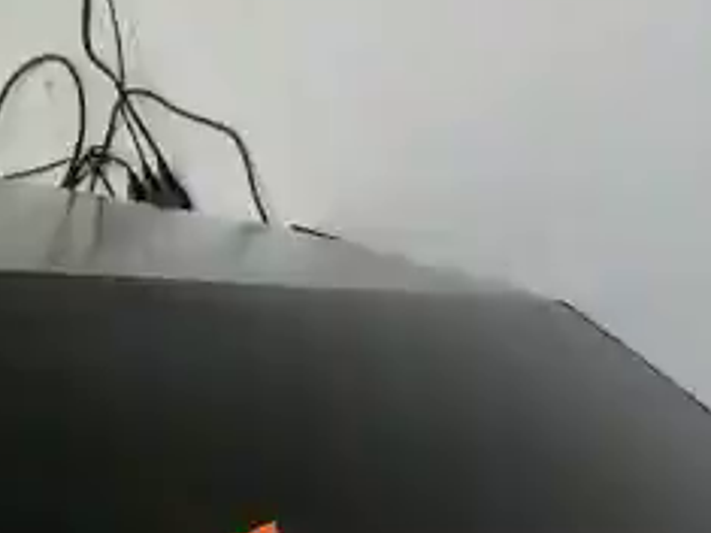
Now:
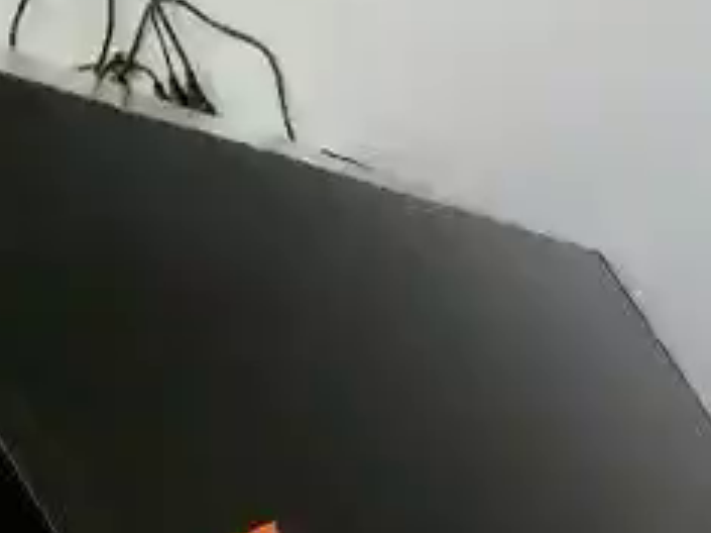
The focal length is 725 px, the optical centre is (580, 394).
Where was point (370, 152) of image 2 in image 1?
[341, 224]
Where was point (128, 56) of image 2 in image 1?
[102, 149]
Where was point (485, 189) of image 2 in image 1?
[453, 250]
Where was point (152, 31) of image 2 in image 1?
[123, 124]
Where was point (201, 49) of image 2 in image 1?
[170, 139]
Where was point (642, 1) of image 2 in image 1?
[587, 59]
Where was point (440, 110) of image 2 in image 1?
[403, 178]
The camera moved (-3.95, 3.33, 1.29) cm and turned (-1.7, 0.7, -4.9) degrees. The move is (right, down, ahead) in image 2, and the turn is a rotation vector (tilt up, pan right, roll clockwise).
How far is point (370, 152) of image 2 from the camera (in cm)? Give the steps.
Same point in image 1: (341, 224)
Lens distortion: small
Without the rotation = (341, 224) rotated by (1.7, -0.7, 4.9) degrees = (346, 180)
Parallax in y = 180 - 152 = 28 px
Pixels from centre = 180 - 394 = -214 px
Depth = (focal length · move down - pixels from centre · move ahead) / parallax = (725 · 3.33 - (-214) · 1.29) / 28 = (2414.25 - (-276.06)) / 28 = 2690.31 / 28 = 96.1 cm
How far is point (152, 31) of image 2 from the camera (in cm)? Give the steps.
Same point in image 1: (123, 124)
Lens distortion: small
Without the rotation = (123, 124) rotated by (1.7, -0.7, 4.9) degrees = (131, 58)
Parallax in y = 58 - 31 = 27 px
Pixels from centre = 58 - 394 = -336 px
Depth = (focal length · move down - pixels from centre · move ahead) / parallax = (725 · 3.33 - (-336) · 1.29) / 27 = (2414.25 - (-433.44)) / 27 = 2847.69 / 27 = 105.5 cm
